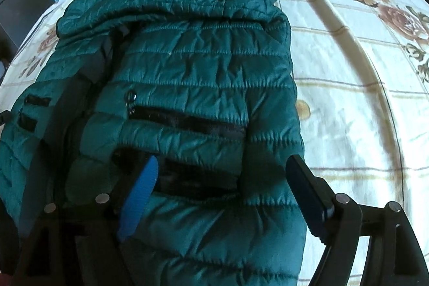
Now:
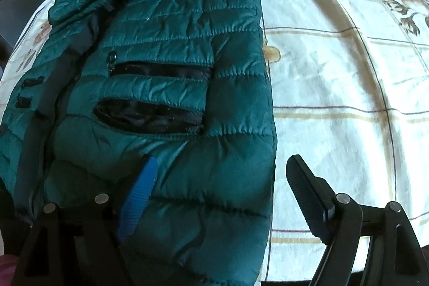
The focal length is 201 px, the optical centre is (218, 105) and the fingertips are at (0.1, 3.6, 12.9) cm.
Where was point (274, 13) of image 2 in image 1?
[303, 60]
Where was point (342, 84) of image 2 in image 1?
[365, 144]
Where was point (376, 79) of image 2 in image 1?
[396, 138]
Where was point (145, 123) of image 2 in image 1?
[173, 182]
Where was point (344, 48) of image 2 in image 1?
[368, 104]
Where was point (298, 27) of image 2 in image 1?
[326, 79]
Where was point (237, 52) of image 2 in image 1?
[274, 113]
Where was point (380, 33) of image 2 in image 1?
[400, 85]
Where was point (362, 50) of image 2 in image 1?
[385, 108]
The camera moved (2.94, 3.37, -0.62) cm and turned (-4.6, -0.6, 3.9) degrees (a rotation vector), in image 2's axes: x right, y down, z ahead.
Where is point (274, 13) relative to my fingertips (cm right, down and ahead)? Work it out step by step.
In image 1: (303, 60)
Lens distortion: noticeable, but triangulation still works here
With the camera's turn undone = (303, 60) rotated by (4.6, 0.6, -3.9) degrees = (304, 37)
Disparity in x = 304 - 274 = 30 px
Pixels from centre = 304 - 218 = 86 px
Depth = (focal length * move right - pixels from centre * move ahead) / disparity = (201 * 2.94 - 86 * (-0.62)) / 30 = (590.94 - (-53.32)) / 30 = 644.26 / 30 = 21.5 cm
Right of the camera: about 6.7 cm
Down from the camera: about -11.0 cm
From the fingertips = (right, down, depth) - fingertips = (6.7, -11.0, 21.5) - (0.1, 3.6, 12.9) = (6.6, -14.6, 8.6) cm
Between the fingers? no
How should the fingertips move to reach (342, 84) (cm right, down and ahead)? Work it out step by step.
In image 1: (365, 144)
Lens distortion: too large to triangulate
Depth: about 15.4 cm
Right of the camera: about 11.0 cm
Down from the camera: about -1.8 cm
From the fingertips = (right, down, depth) - fingertips = (11.0, -1.8, 15.4) - (0.1, 3.6, 12.9) = (10.9, -5.4, 2.5) cm
Between the fingers? no
